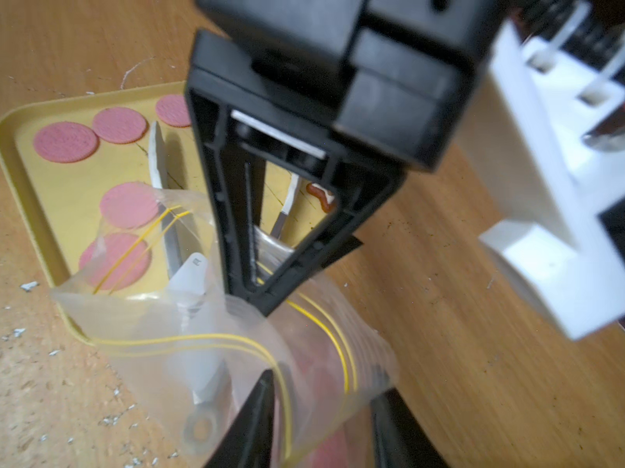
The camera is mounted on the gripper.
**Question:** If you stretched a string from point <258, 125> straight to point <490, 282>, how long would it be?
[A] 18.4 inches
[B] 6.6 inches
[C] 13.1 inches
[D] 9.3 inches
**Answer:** C

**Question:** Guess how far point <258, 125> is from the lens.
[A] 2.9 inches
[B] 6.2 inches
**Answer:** A

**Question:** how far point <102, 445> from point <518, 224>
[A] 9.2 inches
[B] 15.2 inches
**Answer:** A

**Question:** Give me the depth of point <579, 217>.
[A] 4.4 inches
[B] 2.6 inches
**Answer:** B

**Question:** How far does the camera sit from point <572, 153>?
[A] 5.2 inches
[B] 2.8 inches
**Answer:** B

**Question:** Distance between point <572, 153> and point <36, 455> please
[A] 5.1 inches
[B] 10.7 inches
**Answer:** B

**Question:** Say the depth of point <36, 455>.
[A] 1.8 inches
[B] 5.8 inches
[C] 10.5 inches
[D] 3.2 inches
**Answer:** B

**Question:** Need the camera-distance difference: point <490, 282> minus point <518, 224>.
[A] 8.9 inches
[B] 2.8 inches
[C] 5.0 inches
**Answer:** A

